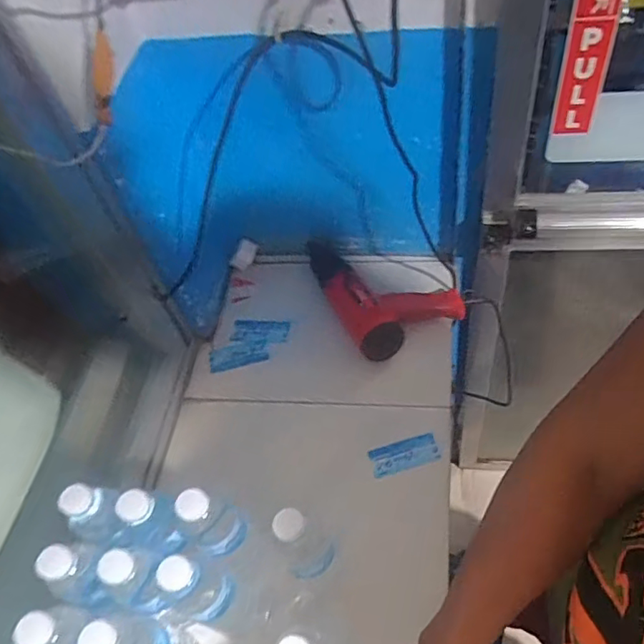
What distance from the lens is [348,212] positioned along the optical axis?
1.015 m

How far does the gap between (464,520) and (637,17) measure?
175.6 centimetres

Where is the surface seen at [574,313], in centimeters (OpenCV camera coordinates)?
(95.1, -3.2, 202.2)

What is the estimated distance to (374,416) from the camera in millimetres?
841

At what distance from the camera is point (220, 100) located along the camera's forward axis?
33.24 inches

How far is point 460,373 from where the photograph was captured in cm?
120.5

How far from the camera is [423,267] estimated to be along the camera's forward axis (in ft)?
3.372

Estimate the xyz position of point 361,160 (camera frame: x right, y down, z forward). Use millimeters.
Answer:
(68, -265, 938)

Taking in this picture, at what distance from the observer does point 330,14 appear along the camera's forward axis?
2.449 ft

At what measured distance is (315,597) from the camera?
0.694m

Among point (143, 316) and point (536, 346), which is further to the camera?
point (536, 346)

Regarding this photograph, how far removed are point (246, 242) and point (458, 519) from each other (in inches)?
41.41

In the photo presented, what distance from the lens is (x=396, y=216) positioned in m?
1.002

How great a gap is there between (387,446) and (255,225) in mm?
477

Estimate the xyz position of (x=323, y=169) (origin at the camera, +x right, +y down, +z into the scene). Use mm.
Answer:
(5, -253, 959)

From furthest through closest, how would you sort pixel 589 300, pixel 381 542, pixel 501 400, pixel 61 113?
1. pixel 589 300
2. pixel 501 400
3. pixel 381 542
4. pixel 61 113

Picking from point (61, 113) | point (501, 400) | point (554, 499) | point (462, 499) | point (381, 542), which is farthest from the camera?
point (462, 499)

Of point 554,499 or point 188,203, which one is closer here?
point 554,499

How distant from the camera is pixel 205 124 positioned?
858 millimetres

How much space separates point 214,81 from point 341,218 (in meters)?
0.314

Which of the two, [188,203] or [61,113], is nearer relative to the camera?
[61,113]

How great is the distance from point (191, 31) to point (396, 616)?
2.738ft

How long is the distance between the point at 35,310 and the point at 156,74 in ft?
1.646
